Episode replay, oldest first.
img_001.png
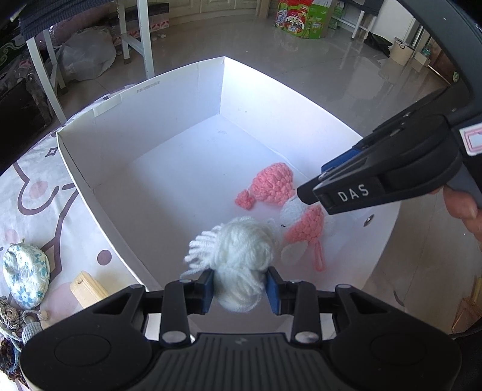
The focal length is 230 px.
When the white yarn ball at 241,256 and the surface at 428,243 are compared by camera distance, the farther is the surface at 428,243.
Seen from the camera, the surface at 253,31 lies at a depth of 42.0 in.
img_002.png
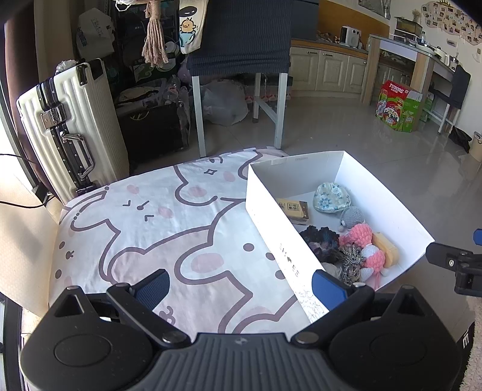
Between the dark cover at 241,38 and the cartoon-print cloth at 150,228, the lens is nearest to the cartoon-print cloth.
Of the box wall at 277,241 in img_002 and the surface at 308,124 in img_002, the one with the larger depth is the surface at 308,124 in img_002.
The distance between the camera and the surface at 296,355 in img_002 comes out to 2.0 in.
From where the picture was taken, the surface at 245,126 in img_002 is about 47.0 in away.
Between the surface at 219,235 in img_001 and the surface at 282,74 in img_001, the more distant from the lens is the surface at 282,74 in img_001.
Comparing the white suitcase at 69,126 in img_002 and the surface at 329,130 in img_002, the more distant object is the surface at 329,130 in img_002.
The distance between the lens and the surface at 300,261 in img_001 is 10.2 in.
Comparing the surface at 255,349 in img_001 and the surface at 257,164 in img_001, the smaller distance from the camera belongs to the surface at 255,349 in img_001.
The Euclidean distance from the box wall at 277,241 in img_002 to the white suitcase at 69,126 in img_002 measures 23.3 in.
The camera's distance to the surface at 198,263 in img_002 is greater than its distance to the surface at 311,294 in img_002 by 4.2 in.
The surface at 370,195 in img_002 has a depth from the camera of 17.9 in.
